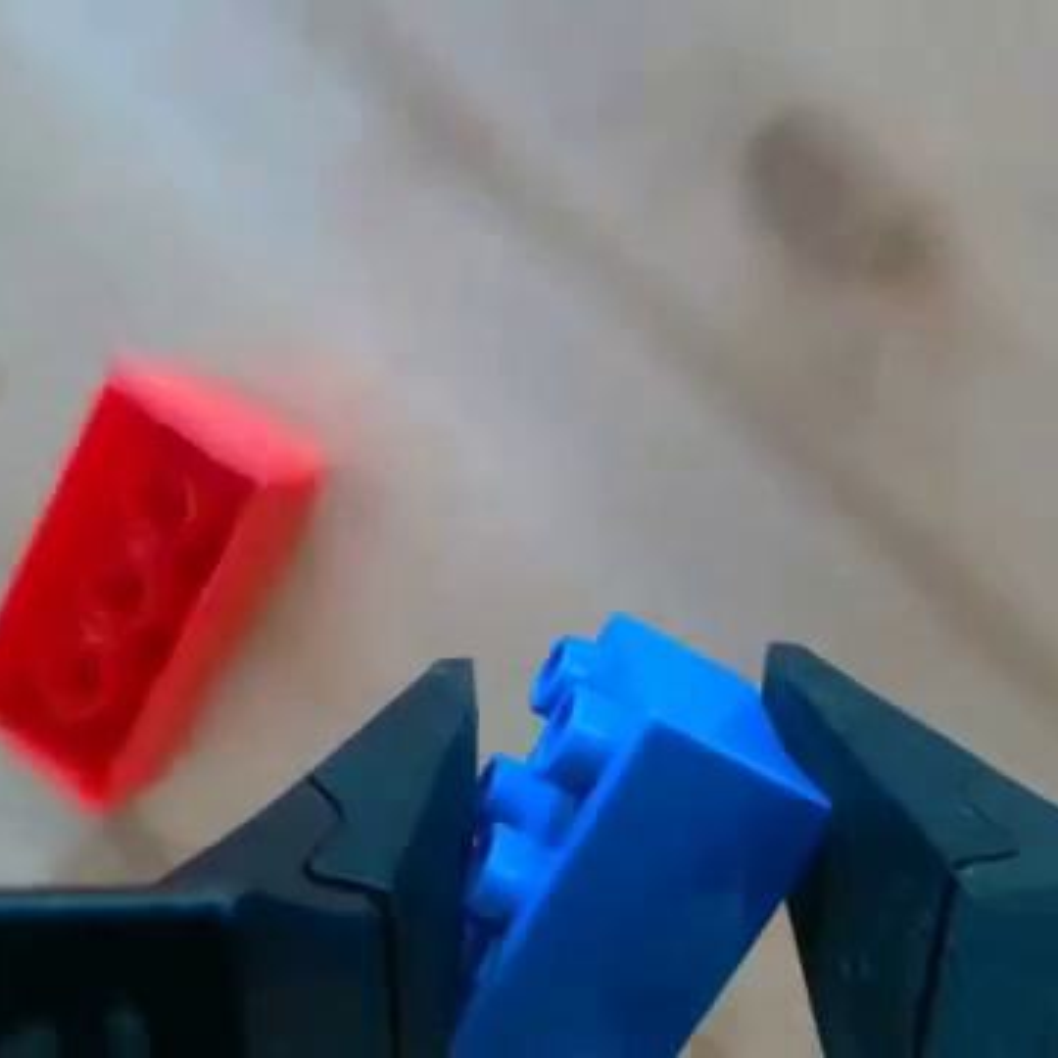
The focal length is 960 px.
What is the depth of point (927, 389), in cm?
13.9
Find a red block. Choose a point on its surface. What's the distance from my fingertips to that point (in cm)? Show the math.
Where the fingertips would meet: at (613, 695), depth ≈ 10.9 cm
Red block: at (166, 533), depth ≈ 14.4 cm
Forward = object depth − fingertip depth = 14.4 − 10.9 = 3.5 cm
Right of the fingertips ≈ -6.4 cm
Down from the fingertips ≈ -1.8 cm
Straight-line distance = √(forward² + right² + down²) = √(3.5² + (-6.4)² + (-1.8)²) = 7.5 cm
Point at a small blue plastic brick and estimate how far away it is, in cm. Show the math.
Pixel: (650, 833)
Edge pixels: (482, 802), (748, 947)
Apparent size = √((748 − 482)² + (947 − 802)²) = 303 px
Real size ≈ 2.7 cm
Depth = focal length × real size ÷ apparent size = 960 × 2.7 ÷ 303 = 8.6 cm
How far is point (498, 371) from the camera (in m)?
0.154
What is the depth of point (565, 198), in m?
0.149
